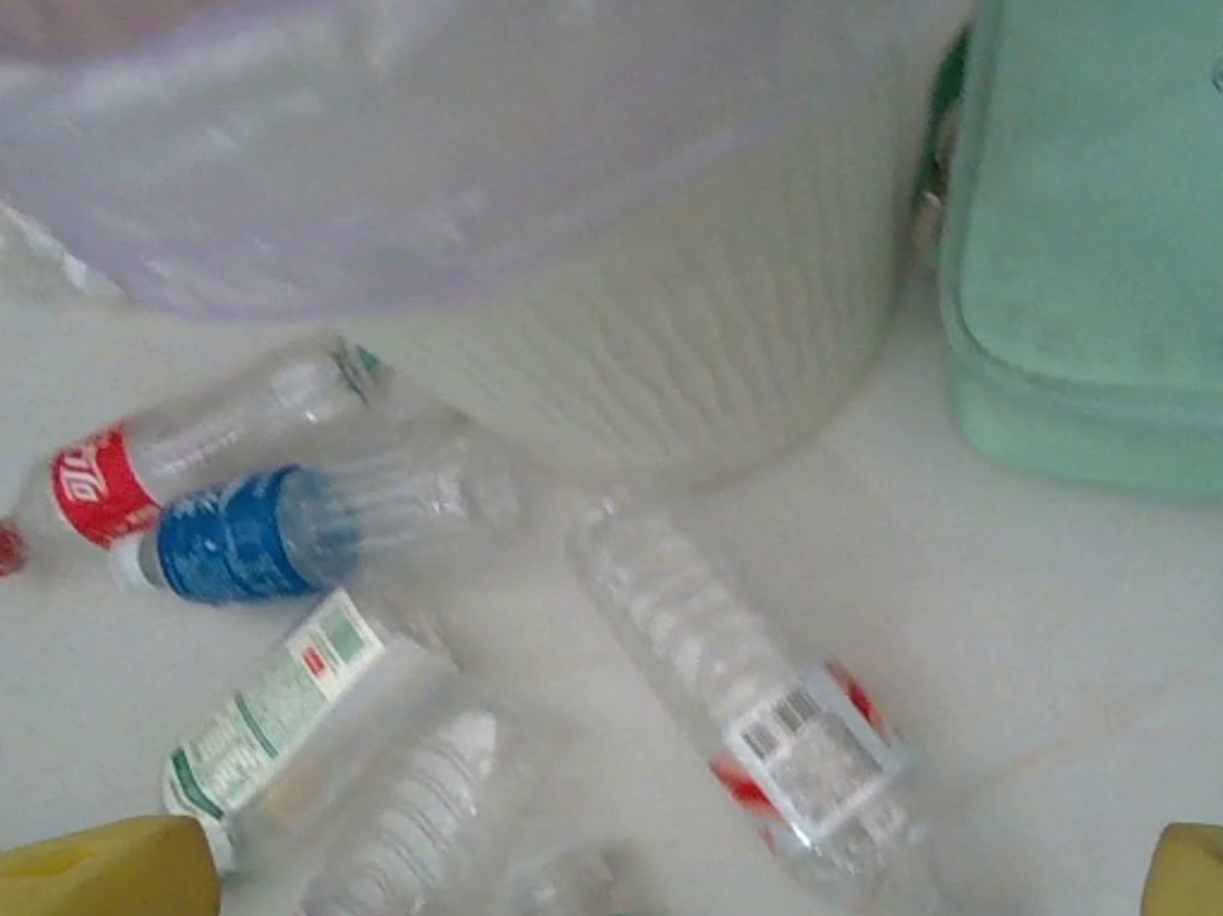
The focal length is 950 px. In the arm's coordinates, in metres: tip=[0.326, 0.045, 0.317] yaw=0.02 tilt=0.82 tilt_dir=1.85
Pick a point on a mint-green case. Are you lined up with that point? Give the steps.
Mint-green case: pixel (1200, 219)
Where the gripper would land if lowered vertically: (864, 847)
Gap right in the picture ≈ 0.125 m
Gap up in the picture ≈ 0.202 m
Picture right, in the arm's axes = (cos(yaw), sin(yaw)) = (cos(0.02), sin(0.02)) = (1.000, 0.020)
Picture up, in the arm's axes = (-sin(yaw), cos(yaw)) = (-0.020, 1.000)
Move = gap right × picture right + gap up × picture up = 0.125 × (1.000, 0.020) + 0.202 × (-0.020, 1.000) = (0.121, 0.205) m
Goal = tip + move = (0.326, 0.045) + (0.121, 0.205) = (0.447, 0.250) m
Length of the move = √(0.121² + 0.205²) = 0.238 m
Lined up (within 0.02 m)? 0.238 ≥ 0.02, so no
